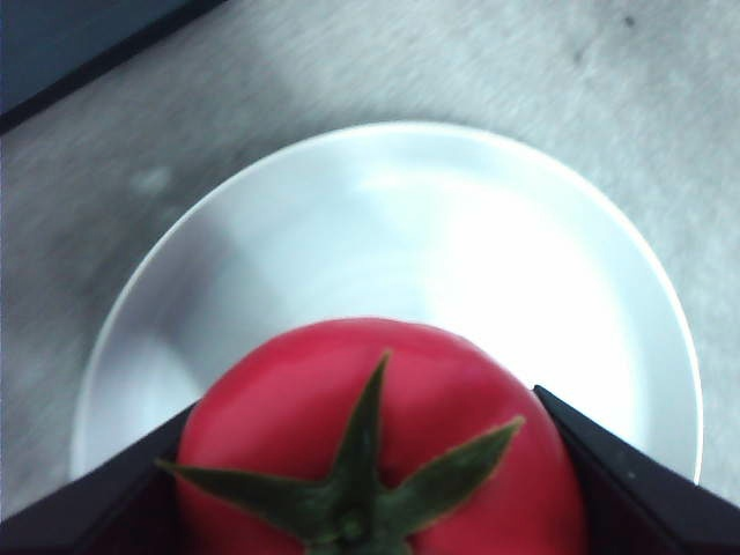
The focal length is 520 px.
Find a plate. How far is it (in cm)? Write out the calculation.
Location: (451, 228)
Edges: (118, 299), (677, 302)
Span in pixels = sqrt((677 - 118)**2 + (302 - 299)**2) = 559 px
True span ~ 16.9 cm
Depth = focal length * true span / span in pixels = 520 * 16.9 / 559 = 15.7 cm
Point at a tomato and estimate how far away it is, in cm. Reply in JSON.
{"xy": [273, 416], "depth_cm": 7.9}
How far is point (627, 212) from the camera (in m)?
0.19
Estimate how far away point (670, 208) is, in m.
0.19
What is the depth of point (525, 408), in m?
0.09
